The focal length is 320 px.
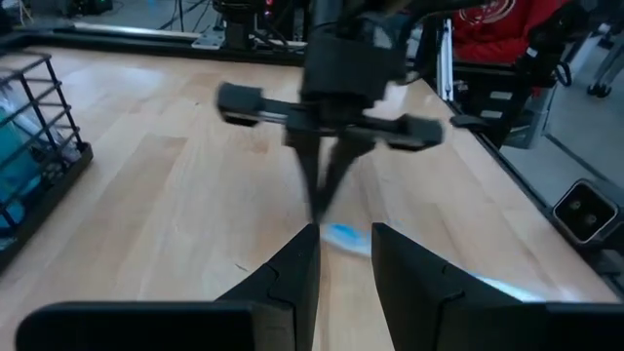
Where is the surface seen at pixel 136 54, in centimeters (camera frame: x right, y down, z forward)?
(-33.3, -23.2, 58.3)

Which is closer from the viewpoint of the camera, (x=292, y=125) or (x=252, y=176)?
(x=292, y=125)

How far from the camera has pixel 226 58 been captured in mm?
596

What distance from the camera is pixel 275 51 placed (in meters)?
0.61

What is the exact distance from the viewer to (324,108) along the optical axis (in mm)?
234

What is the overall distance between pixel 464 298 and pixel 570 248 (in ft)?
0.98

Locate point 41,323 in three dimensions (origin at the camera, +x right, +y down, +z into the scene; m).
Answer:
(-0.031, 0.017, 0.036)

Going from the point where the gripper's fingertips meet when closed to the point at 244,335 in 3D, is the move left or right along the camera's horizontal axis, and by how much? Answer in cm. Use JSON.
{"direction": "left", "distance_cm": 1.8}

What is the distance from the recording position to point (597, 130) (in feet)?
7.67

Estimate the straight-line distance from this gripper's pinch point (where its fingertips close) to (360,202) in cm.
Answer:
19.8

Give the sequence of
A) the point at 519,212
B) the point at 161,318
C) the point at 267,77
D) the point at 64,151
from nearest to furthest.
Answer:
the point at 161,318 → the point at 64,151 → the point at 519,212 → the point at 267,77

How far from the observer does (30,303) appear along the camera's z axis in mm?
197

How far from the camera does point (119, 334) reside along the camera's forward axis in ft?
0.12

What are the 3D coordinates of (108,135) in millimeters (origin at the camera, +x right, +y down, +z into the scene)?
(-236, -50, 359)

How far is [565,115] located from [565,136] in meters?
0.45

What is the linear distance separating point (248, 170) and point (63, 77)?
37.4cm

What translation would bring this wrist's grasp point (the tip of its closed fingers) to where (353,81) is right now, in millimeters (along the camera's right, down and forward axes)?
(15, -82, 95)

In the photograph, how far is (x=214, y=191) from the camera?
298 mm

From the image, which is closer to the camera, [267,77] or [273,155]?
[273,155]

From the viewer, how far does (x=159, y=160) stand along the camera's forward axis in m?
0.33

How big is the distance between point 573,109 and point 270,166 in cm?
326.0

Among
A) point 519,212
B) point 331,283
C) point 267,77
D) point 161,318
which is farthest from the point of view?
point 267,77

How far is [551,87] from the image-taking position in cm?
65.3

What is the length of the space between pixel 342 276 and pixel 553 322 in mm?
208

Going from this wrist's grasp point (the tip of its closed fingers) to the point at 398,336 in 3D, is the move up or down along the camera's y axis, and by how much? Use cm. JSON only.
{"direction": "down", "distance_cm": 2.2}

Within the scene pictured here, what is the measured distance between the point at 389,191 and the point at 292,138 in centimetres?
12.9

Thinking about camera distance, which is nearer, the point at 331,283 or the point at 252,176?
the point at 331,283
